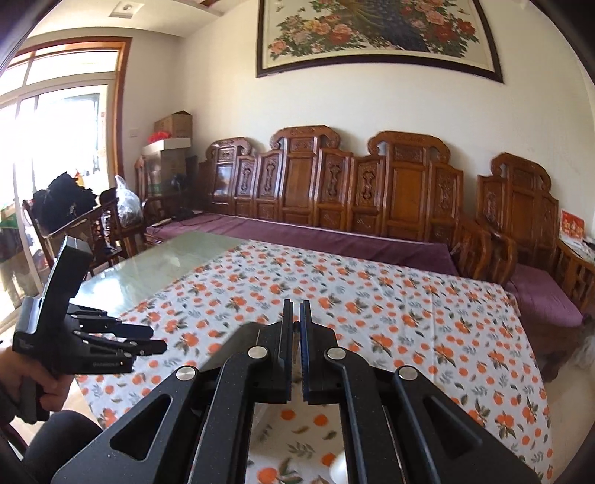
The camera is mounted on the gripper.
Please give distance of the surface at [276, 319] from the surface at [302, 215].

1.10 m

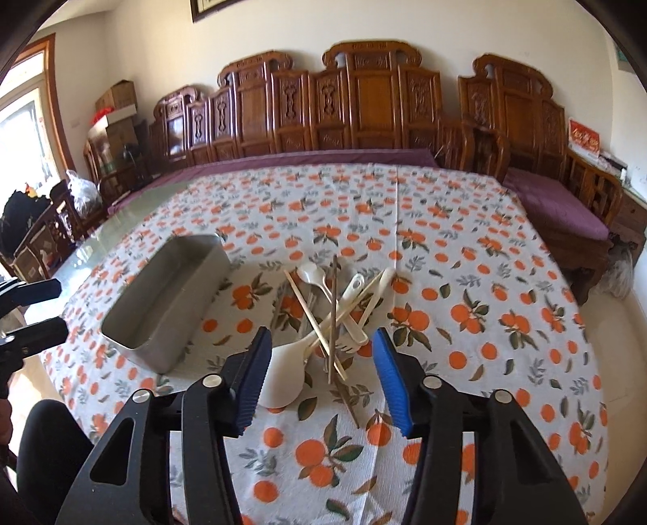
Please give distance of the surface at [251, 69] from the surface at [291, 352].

1.58 m

